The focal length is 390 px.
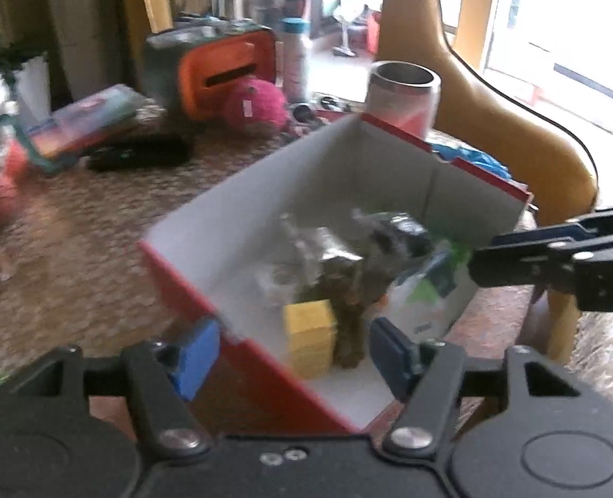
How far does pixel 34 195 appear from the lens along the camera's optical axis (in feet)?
1.560

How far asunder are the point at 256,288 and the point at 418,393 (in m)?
0.307

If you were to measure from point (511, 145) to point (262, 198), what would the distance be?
67.9 centimetres

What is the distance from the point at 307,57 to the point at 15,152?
468mm

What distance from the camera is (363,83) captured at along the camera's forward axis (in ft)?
6.656

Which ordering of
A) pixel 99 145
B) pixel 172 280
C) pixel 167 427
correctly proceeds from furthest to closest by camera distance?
pixel 99 145, pixel 172 280, pixel 167 427

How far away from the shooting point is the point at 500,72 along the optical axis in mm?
1954

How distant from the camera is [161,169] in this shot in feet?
1.679

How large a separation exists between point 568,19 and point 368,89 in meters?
2.325

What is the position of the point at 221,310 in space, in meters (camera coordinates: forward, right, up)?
(0.356, -0.078, -0.057)

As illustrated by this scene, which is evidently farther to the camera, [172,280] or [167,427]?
[172,280]

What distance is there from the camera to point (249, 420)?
0.287 meters

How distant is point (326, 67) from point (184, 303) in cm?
221.5

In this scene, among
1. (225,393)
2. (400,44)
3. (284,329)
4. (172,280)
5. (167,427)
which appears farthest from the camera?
(400,44)

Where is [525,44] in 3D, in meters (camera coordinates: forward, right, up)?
(1.765, 1.257, 1.147)

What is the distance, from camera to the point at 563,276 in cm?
11.9

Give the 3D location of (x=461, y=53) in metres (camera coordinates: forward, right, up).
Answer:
(0.947, 0.441, 0.543)

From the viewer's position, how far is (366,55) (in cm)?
231.2

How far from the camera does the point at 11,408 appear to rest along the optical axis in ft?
0.187

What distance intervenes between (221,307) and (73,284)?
0.174 metres

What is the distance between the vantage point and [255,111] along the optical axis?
0.523 metres

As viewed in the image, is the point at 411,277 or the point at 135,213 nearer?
the point at 411,277

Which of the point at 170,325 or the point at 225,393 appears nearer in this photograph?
the point at 225,393
